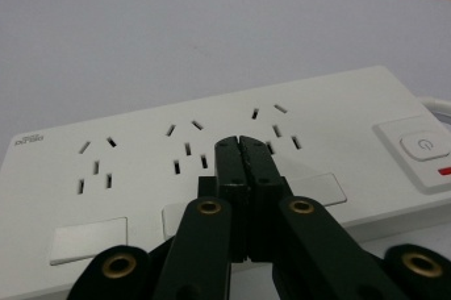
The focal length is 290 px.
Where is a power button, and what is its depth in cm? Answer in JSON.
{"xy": [426, 145], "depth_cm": 12.3}
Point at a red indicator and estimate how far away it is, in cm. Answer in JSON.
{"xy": [447, 171], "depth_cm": 11.5}
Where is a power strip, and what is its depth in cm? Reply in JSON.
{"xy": [95, 188], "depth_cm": 12.5}
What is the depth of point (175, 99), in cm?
19.4
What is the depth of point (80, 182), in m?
0.129
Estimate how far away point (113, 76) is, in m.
0.216
